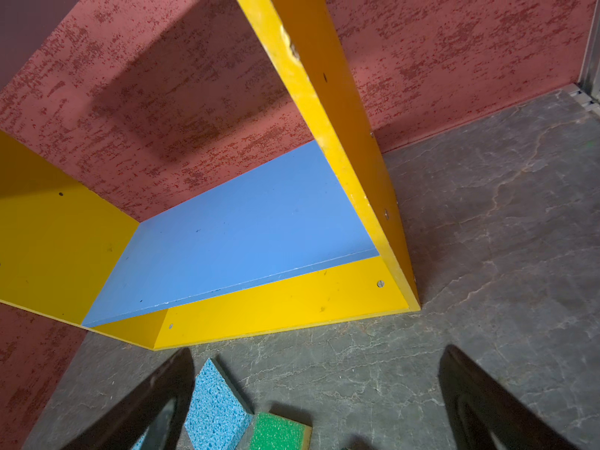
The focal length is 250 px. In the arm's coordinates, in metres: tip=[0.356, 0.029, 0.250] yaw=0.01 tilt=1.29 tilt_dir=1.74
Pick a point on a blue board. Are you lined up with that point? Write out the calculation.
Blue board: pixel (275, 225)
Spot straight below the gripper: (428, 436)
Offset right in the image ≈ -0.092 m
Offset up in the image ≈ 0.178 m
Image right, in the arm's axes = (cos(yaw), sin(yaw)) = (cos(0.01), sin(0.01)) = (1.000, 0.010)
Image up, in the arm's axes = (-sin(yaw), cos(yaw)) = (-0.010, 1.000)
Move = offset right × image right + offset up × image up = -0.092 × (1.000, 0.010) + 0.178 × (-0.010, 1.000) = (-0.094, 0.177) m
New position = tip + move = (0.356, 0.029) + (-0.094, 0.177) = (0.262, 0.206) m
Distance to move = √((-0.094)² + 0.177²) = 0.200 m
Lined up (within 0.02 m)? 0.200 ≥ 0.02, so no
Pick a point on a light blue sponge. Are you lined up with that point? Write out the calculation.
Light blue sponge: pixel (218, 420)
Spot straight below the gripper: (428, 436)
Offset right in the image ≈ -0.265 m
Offset up in the image ≈ 0.031 m
Image right, in the arm's axes = (cos(yaw), sin(yaw)) = (cos(0.01), sin(0.01)) = (1.000, 0.010)
Image up, in the arm's axes = (-sin(yaw), cos(yaw)) = (-0.010, 1.000)
Move = offset right × image right + offset up × image up = -0.265 × (1.000, 0.010) + 0.031 × (-0.010, 1.000) = (-0.265, 0.028) m
New position = tip + move = (0.356, 0.029) + (-0.265, 0.028) = (0.091, 0.057) m
Distance to move = √((-0.265)² + 0.028²) = 0.266 m
Lined up (within 0.02 m)? 0.266 ≥ 0.02, so no
